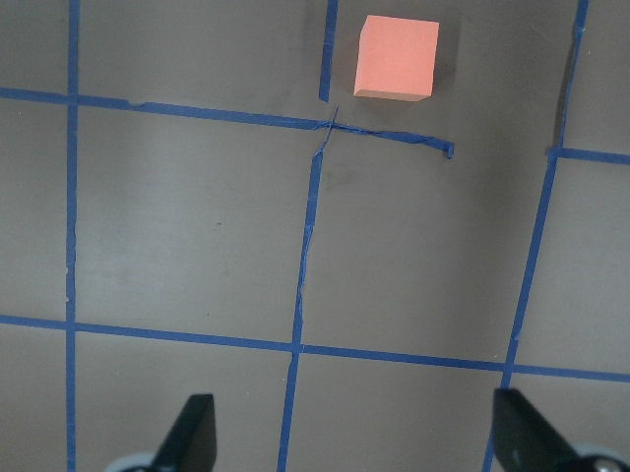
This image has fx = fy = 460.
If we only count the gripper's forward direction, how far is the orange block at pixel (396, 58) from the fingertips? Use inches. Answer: about 10 inches
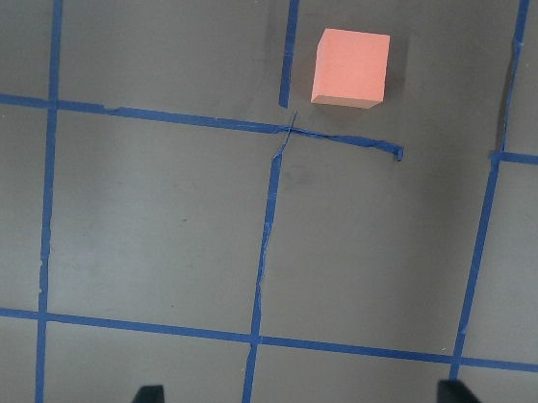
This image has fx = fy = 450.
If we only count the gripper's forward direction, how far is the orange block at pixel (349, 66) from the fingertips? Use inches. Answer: about 11 inches
